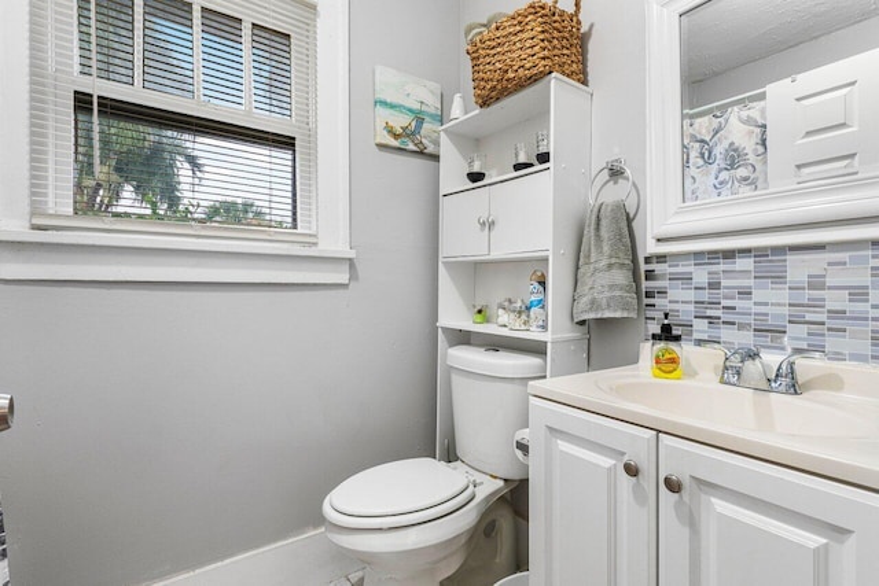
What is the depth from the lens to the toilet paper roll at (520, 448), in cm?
121.6
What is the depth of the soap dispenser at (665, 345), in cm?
106.5
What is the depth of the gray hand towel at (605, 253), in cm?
119.5
